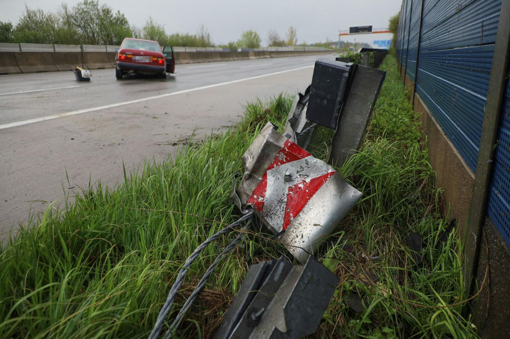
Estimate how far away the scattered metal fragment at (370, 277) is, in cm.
210.4
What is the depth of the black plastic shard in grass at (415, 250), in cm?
234.2
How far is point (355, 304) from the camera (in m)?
1.858
